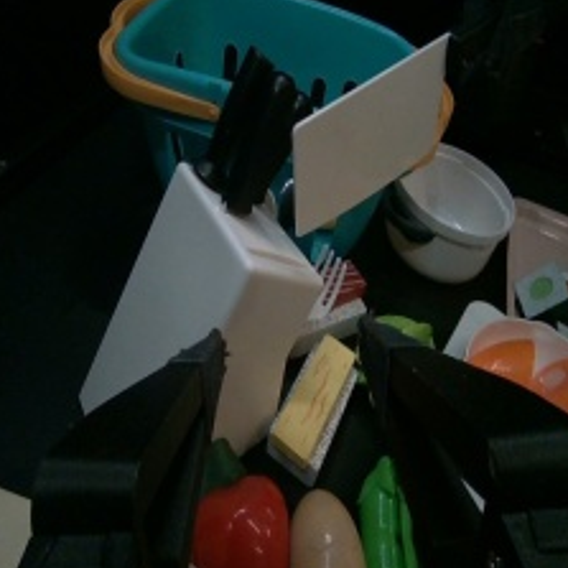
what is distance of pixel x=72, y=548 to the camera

That's 0.069m.

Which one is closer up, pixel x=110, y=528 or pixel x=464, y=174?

That would be pixel x=110, y=528.

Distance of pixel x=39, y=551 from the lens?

The camera is 0.069m from pixel x=39, y=551.

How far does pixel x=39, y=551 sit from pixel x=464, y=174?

Approximately 0.462m.

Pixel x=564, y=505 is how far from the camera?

Roughly 0.071m from the viewpoint.

